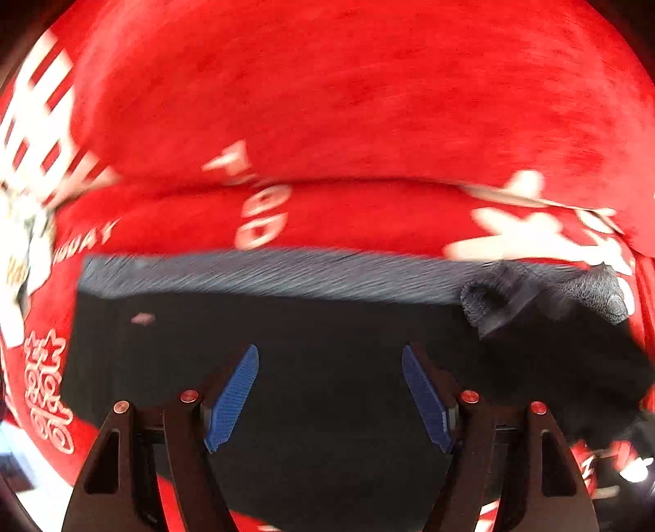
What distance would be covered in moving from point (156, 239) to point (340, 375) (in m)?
0.20

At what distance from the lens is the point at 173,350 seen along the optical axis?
0.16 metres

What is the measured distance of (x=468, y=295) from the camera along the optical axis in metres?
0.16

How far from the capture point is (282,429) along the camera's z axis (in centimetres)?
14.3

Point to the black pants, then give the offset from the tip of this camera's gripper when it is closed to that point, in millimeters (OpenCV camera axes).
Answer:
(327, 339), offset (-1, 5, 30)

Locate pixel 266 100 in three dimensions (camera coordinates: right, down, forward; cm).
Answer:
(-3.6, -10.4, 11.7)

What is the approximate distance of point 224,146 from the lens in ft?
0.49

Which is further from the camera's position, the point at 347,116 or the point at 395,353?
the point at 395,353

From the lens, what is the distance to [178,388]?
151 mm

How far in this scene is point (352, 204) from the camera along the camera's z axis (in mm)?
195

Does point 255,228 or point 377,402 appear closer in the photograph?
point 377,402

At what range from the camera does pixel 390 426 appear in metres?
0.14

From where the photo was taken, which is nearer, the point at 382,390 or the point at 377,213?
the point at 382,390

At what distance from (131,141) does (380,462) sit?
1.004 feet

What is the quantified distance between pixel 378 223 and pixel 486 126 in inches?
4.34

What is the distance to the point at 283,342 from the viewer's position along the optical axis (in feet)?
0.53

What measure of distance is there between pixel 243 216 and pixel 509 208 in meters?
0.25

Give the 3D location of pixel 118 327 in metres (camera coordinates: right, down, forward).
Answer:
(-0.189, 0.044, 0.165)
